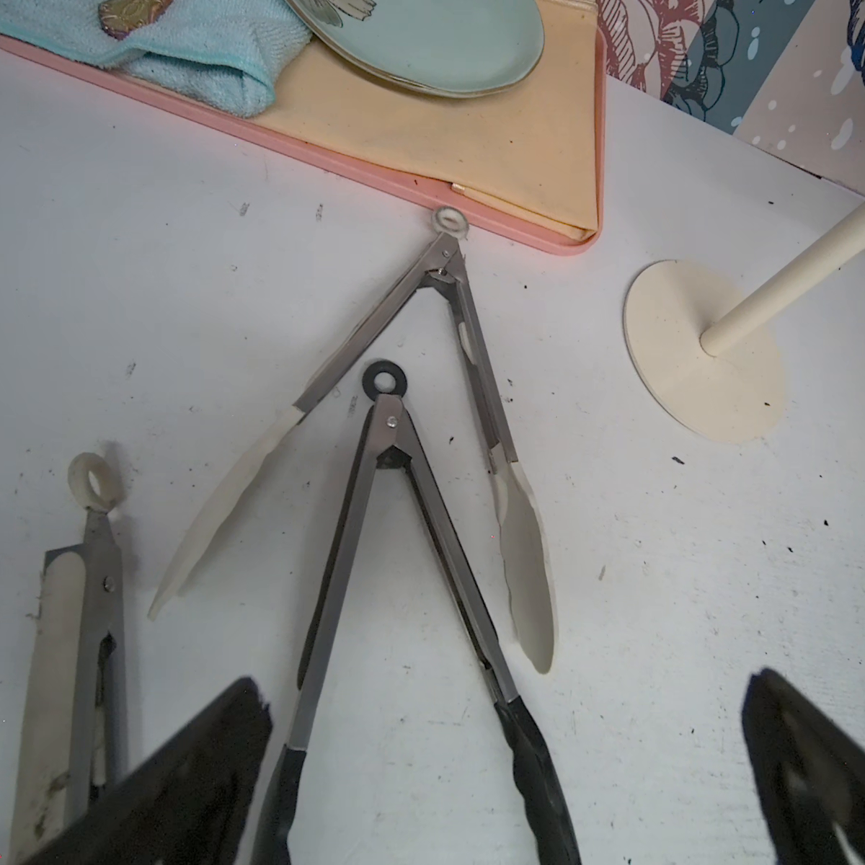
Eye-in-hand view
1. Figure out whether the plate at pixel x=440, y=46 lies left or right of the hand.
left
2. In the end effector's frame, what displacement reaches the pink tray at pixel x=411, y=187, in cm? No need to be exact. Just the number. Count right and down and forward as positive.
-5, -7, 28
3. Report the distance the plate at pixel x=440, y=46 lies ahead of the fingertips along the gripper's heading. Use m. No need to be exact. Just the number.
0.37
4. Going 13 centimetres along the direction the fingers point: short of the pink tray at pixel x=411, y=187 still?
yep
